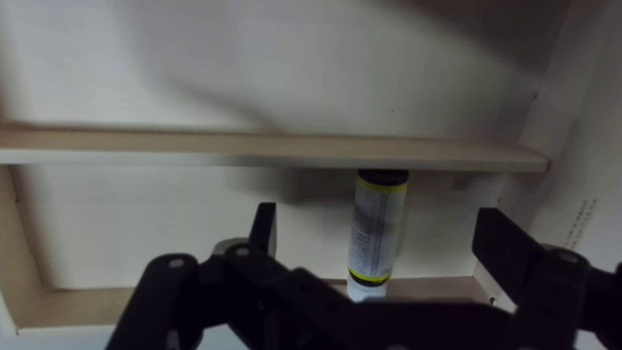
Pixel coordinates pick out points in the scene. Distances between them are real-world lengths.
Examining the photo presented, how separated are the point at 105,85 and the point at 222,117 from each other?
48 millimetres

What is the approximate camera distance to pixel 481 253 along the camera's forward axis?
0.155 m

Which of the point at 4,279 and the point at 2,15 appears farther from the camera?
the point at 4,279

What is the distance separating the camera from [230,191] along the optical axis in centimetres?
17.8

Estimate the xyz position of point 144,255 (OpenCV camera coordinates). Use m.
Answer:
(-0.085, 0.041, 0.188)

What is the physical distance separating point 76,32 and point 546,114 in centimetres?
20.5

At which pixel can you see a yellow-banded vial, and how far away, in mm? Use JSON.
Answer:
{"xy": [375, 232], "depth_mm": 176}

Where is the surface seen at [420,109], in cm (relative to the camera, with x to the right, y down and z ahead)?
(5.2, -3.1, 17.5)

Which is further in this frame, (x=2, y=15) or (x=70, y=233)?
(x=70, y=233)

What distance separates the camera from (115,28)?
141 millimetres

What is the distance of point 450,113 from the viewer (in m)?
0.178

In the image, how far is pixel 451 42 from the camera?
0.534 feet

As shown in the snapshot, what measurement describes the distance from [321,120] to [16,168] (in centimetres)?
13.4

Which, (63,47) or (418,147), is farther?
(418,147)

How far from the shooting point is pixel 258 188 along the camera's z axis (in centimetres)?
18.0

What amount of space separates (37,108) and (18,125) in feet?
0.036

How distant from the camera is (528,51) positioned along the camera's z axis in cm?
16.9

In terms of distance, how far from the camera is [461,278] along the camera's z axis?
22.5 centimetres
